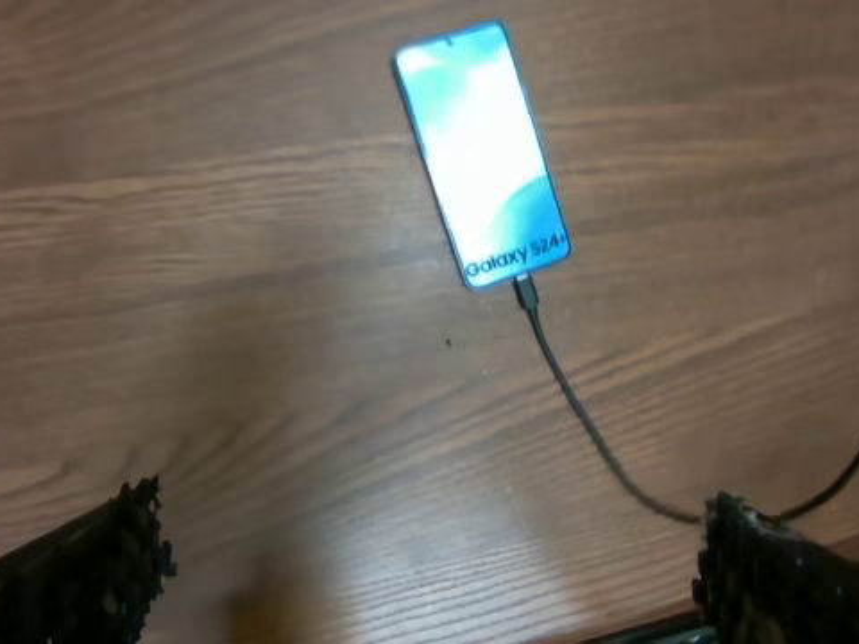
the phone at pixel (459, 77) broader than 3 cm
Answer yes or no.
Yes

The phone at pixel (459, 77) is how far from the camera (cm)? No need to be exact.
It's about 37 cm away.

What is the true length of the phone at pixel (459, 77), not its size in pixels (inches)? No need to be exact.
Probably 6 in.

